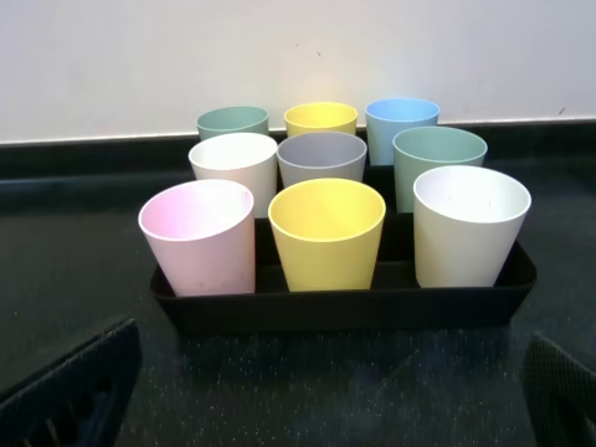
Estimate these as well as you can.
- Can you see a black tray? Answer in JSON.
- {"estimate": true}
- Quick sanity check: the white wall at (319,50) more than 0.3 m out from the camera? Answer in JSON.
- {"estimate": true}
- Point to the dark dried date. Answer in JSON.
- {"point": null}
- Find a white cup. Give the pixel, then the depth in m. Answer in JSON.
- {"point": [469, 224], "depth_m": 0.24}
